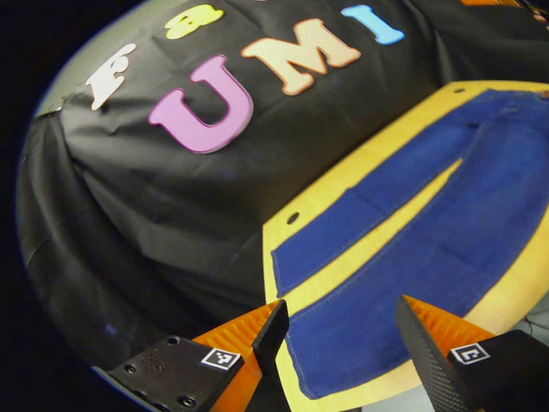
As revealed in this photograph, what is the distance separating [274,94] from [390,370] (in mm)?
804

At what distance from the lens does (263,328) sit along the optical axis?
0.101 m

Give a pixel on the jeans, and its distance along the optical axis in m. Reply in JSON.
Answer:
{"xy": [448, 215], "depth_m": 0.269}

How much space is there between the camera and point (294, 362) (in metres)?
0.287

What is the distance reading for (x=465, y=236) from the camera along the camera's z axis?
22.1 cm

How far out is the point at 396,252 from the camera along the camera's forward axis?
31.0 cm

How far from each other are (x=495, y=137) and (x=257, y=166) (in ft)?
2.307

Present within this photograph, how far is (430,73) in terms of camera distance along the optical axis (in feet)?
1.894

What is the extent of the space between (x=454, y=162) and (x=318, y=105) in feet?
1.595

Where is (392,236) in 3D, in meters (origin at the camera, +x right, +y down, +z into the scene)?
(0.205, 0.063, 0.342)

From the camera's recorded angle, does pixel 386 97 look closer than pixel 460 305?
No

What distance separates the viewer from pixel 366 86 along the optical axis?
2.037 ft

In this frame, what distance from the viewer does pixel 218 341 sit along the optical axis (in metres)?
0.087

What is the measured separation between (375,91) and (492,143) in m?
0.503

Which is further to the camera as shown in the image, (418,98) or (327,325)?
(418,98)

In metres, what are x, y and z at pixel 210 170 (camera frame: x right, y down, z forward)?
(-0.227, -0.137, 0.736)

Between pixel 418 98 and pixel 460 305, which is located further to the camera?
pixel 418 98

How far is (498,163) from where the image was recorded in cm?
22.6
